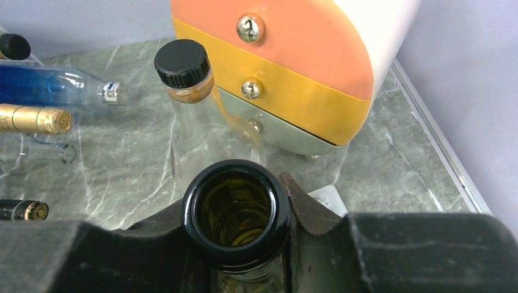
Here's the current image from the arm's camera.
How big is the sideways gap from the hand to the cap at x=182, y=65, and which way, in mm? Left 37 millimeters.
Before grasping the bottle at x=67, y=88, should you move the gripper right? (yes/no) No.
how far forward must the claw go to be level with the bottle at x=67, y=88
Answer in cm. 22.5 centimeters.
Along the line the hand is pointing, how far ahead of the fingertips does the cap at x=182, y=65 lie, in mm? 38 millimeters.
